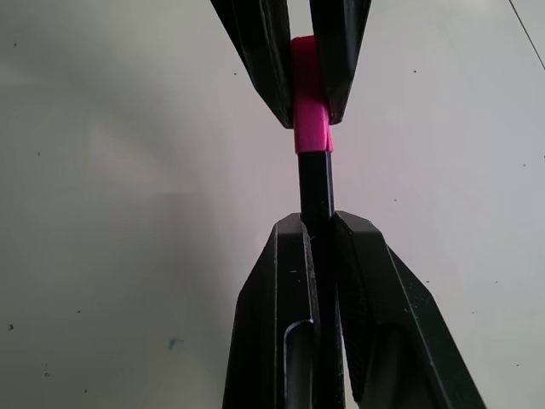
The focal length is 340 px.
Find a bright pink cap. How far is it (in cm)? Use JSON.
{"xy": [311, 115], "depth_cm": 9.2}
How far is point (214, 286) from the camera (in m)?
0.124
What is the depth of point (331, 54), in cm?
7.8
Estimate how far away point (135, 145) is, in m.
0.140
